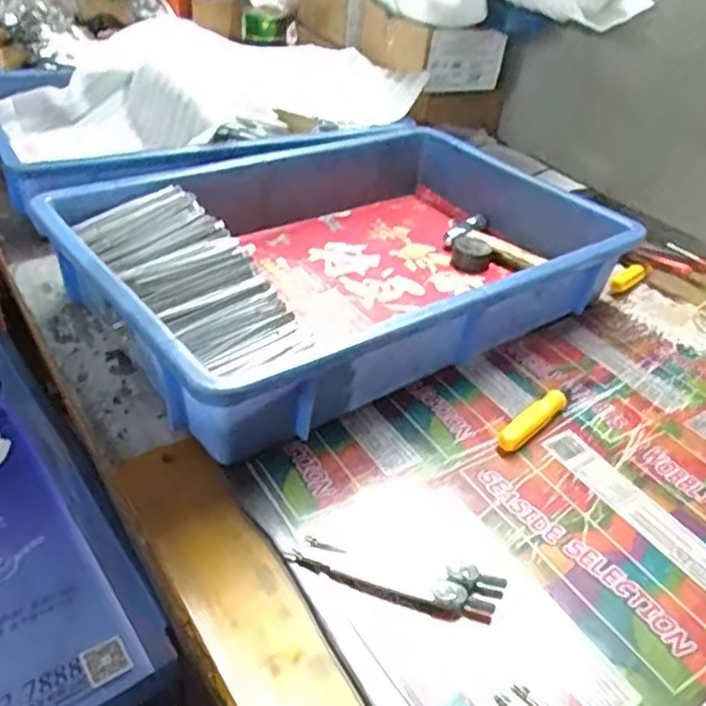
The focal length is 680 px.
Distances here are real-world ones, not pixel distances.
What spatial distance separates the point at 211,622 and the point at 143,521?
3.15 inches

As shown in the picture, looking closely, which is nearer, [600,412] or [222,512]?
[222,512]

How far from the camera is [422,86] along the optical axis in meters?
0.762

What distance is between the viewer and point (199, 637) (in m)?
0.336

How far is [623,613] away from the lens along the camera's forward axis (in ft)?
1.214

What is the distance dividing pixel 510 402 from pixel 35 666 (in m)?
0.386

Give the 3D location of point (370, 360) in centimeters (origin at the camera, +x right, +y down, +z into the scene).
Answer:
(1.1, 0.5, 43.5)

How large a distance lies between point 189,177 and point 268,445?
0.888ft

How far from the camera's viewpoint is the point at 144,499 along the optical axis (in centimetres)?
40.4

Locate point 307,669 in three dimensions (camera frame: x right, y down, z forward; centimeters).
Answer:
(-2.2, 15.2, 32.6)

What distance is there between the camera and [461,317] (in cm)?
47.1

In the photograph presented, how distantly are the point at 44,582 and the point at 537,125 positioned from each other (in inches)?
28.64

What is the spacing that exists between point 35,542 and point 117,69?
0.551m

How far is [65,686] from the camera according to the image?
1.540ft

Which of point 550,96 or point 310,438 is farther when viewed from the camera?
point 550,96

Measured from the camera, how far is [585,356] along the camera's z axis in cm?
55.9

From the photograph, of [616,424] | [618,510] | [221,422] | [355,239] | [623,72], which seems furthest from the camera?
[623,72]

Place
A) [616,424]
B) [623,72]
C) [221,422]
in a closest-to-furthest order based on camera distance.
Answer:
[221,422]
[616,424]
[623,72]

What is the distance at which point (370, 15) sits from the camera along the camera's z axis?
0.829m

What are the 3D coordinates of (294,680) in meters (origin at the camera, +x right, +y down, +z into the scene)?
(-0.028, 0.155, 0.320)

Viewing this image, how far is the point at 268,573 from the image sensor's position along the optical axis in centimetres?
36.4

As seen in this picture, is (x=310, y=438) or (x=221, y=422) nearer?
(x=221, y=422)

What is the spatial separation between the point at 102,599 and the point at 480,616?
0.303m
